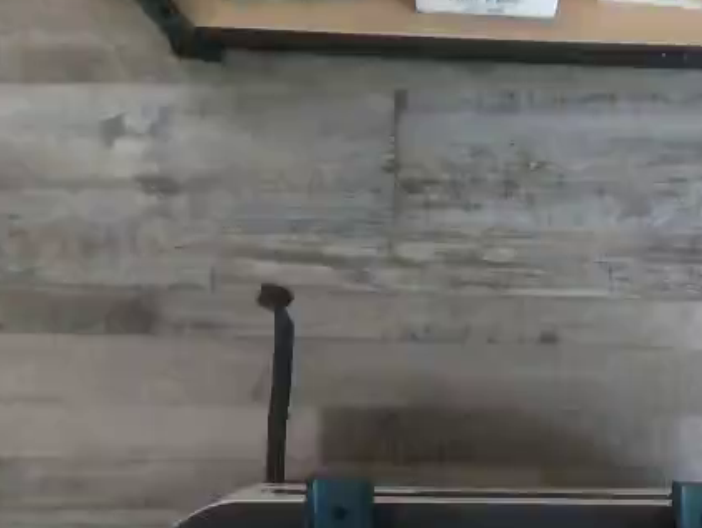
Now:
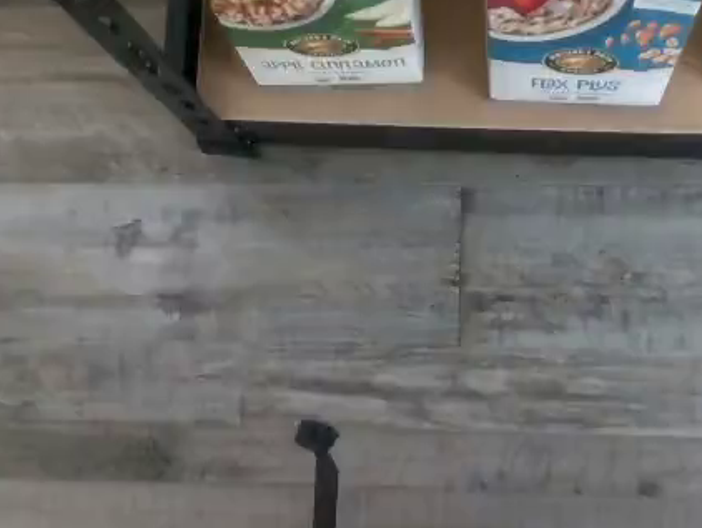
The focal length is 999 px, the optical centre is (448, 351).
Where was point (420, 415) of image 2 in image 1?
[361, 280]
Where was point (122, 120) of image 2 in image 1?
[106, 29]
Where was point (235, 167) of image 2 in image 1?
[204, 70]
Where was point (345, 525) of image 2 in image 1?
[300, 370]
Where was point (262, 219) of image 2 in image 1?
[227, 114]
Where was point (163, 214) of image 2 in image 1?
[143, 110]
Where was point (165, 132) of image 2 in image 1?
[143, 39]
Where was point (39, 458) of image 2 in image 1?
[41, 316]
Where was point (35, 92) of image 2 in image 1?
[31, 4]
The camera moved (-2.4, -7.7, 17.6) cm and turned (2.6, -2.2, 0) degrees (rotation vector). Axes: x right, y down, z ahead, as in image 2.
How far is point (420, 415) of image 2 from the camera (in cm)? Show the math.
Same point in image 1: (361, 280)
Lens distortion: small
Corrected for the turn = (361, 280) rotated by (-2.6, 2.2, 0) degrees = (400, 326)
Parallax in y = 326 - 415 = -89 px
Pixels from centre = 326 - 351 = -25 px
Depth = (focal length * move down - pixels from centre * move ahead) / parallax = (999 * (-7.7) - (-25) * 17.6) / (-89) = (-7692.3 - (-440)) / (-89) = -7252.3 / (-89) = 81.5 cm
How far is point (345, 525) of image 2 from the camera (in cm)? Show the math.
Same point in image 1: (300, 370)
Lens distortion: small
Corrected for the turn = (300, 370) rotated by (-2.6, 2.2, 0) degrees = (339, 415)
Parallax in y = 415 - 525 = -110 px
Pixels from centre = 415 - 351 = 64 px
Depth = (focal length * move down - pixels from centre * move ahead) / parallax = (999 * (-7.7) - 64 * 17.6) / (-110) = (-7692.3 - 1126.4) / (-110) = -8818.7 / (-110) = 80.2 cm
